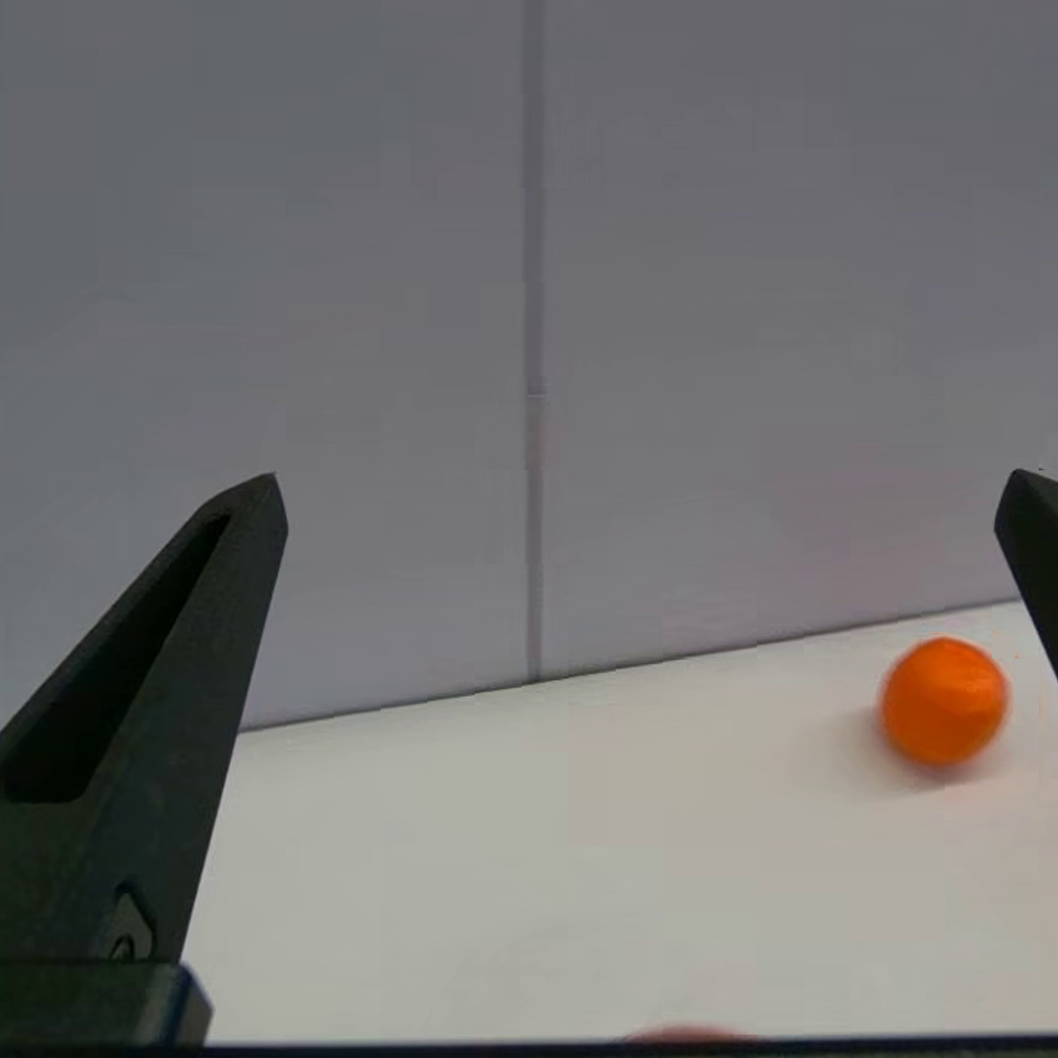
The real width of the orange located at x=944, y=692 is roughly 3.1 inches.
